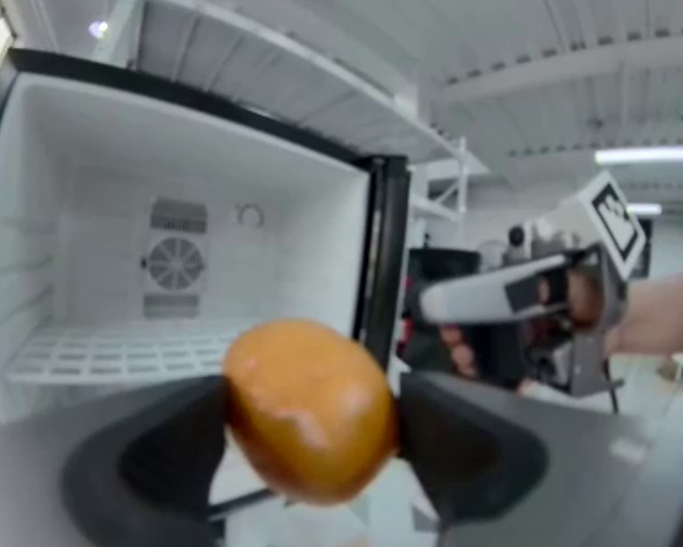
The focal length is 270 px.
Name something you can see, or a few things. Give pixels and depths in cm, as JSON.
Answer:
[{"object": "orange-yellow round fruit", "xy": [310, 408], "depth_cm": 7.9}, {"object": "open white fridge", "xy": [75, 199], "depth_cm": 25.3}]

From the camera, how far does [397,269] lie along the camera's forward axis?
0.337 meters

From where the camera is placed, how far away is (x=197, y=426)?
0.066 meters

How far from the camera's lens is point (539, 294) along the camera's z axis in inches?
6.09

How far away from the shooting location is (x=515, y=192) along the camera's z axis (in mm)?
4241

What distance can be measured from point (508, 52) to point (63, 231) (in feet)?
9.293

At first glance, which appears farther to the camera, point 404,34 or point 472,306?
point 404,34

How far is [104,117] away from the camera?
0.156 m

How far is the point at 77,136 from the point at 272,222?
333 millimetres

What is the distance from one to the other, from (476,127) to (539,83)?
1.272 m

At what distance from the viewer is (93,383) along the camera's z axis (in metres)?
0.164

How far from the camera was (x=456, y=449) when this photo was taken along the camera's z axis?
0.213ft

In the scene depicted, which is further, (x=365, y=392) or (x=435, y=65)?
(x=435, y=65)

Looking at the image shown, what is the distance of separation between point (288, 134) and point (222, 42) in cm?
91.4

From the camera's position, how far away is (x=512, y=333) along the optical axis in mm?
182

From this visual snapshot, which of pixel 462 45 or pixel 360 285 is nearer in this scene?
pixel 360 285

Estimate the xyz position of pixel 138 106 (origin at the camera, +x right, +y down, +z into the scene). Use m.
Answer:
(-0.161, -0.133, 0.155)

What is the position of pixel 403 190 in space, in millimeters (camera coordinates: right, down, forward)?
(78, -102, 323)
